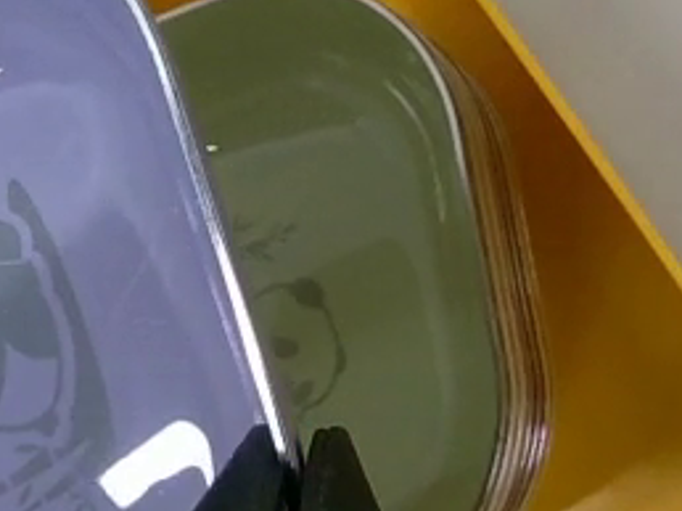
Query: Checking: how far is the spot at pixel (183, 395) from my camera right now? Reply in plain English.
Result: The spot at pixel (183, 395) has a depth from the camera of 17.3 centimeters.
Query: Compute the norm of the vector from the spot at pixel (48, 300) to the spot at pixel (183, 395). Reply in plain English.
Result: The spot at pixel (48, 300) and the spot at pixel (183, 395) sit about 3.0 centimeters from each other.
Query: depth of the spot at pixel (405, 239)
Reply in plain English.
Result: The photo places the spot at pixel (405, 239) at a depth of 24.4 centimeters.
Query: Order the spot at pixel (559, 358) and the spot at pixel (67, 139) by distance to the camera: which is closest? Reply in plain English.
Result: Between the spot at pixel (559, 358) and the spot at pixel (67, 139), the lens is nearest to the spot at pixel (67, 139).
